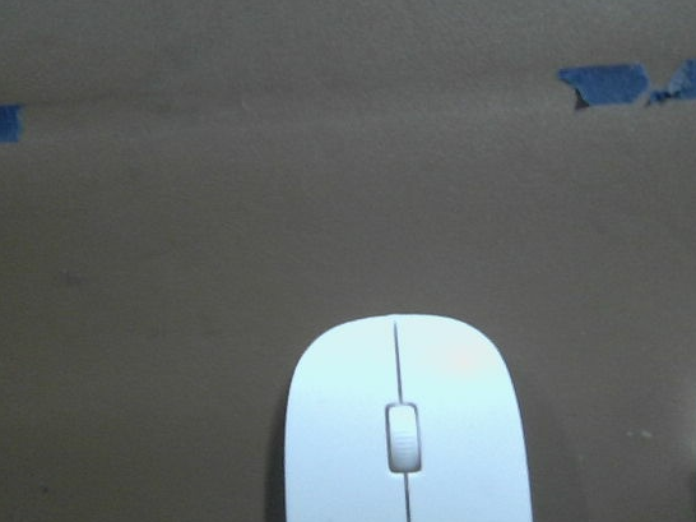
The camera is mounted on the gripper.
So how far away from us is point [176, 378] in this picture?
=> 6.4 inches
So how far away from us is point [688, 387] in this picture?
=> 6.1 inches
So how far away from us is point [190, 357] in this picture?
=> 6.4 inches
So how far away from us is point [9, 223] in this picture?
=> 6.4 inches
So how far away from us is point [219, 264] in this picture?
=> 6.3 inches
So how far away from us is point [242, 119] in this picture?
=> 6.2 inches
